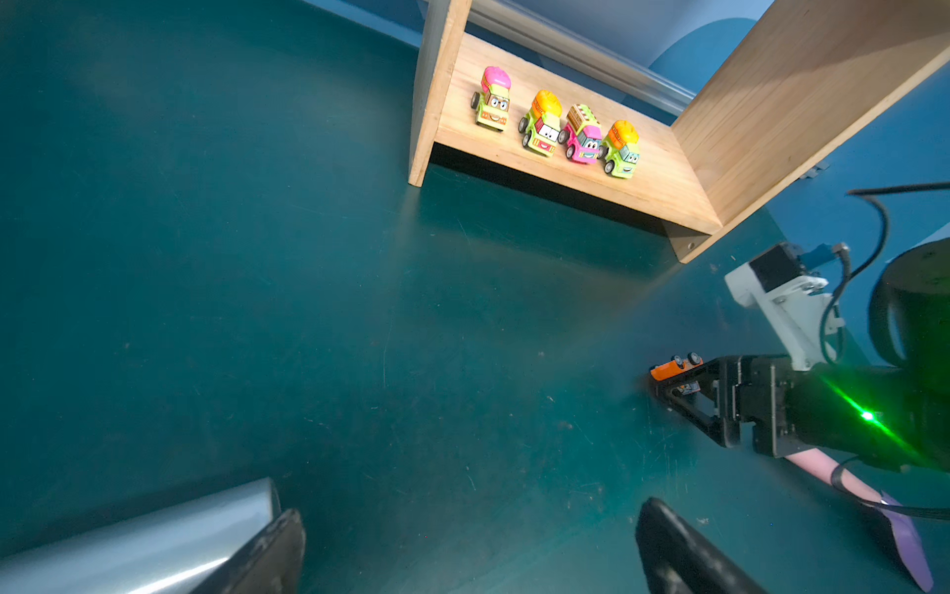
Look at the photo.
With the gripper as reference, the orange vehicle at [673, 367] sits to the right.
With the gripper as reference, the silver metal cylinder at [128, 545] sits to the left.
For the fingertips to be even with the silver metal cylinder at [128, 545], the arm must advance 23 mm.
The axial distance from the jaws to the orange vehicle at [673, 367] is 209 mm.
